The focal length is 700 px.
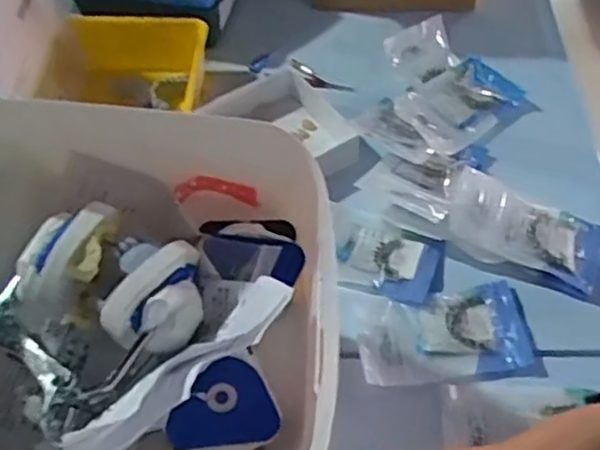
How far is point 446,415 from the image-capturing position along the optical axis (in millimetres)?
558

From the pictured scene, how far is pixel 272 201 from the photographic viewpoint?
457 mm

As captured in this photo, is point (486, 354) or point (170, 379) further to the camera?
point (486, 354)

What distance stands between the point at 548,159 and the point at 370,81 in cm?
20.4

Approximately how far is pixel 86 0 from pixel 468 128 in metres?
0.42

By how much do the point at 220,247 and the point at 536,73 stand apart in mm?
475

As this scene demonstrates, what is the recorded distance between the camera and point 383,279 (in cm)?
61.2

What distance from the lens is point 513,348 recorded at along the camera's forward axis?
22.36 inches

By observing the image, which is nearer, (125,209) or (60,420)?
(60,420)

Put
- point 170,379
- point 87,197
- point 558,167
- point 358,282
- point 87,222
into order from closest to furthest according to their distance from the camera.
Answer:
point 170,379
point 87,222
point 87,197
point 358,282
point 558,167

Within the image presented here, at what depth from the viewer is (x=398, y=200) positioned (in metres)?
0.62

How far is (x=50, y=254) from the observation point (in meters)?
0.38

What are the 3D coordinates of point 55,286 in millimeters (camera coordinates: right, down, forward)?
(-130, 33, 377)

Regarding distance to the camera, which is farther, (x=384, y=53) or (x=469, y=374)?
(x=384, y=53)

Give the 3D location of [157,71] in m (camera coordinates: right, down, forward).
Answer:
(-0.158, -0.171, 0.781)

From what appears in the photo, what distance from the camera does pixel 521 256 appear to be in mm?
597

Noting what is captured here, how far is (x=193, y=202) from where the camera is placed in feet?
1.49

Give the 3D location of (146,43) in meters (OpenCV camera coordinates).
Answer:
(-0.166, -0.196, 0.763)

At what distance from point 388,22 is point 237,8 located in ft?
0.58

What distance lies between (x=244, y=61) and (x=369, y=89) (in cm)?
15.3

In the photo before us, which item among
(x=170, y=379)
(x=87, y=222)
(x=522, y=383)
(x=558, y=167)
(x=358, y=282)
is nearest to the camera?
(x=170, y=379)

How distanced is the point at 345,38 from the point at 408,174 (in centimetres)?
22.3

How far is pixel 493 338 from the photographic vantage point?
573mm
